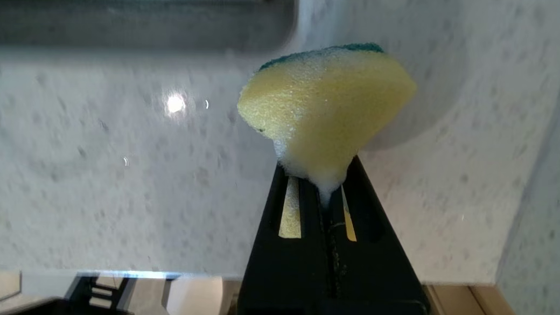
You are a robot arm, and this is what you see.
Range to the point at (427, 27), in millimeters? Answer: 120 millimeters
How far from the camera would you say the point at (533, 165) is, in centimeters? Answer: 14.1 centimeters
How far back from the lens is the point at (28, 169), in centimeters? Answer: 14.4 centimeters
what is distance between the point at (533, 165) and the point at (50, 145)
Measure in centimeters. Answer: 19.8 centimeters
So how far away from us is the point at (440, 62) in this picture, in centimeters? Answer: 12.5 centimeters
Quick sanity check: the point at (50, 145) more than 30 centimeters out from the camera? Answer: no
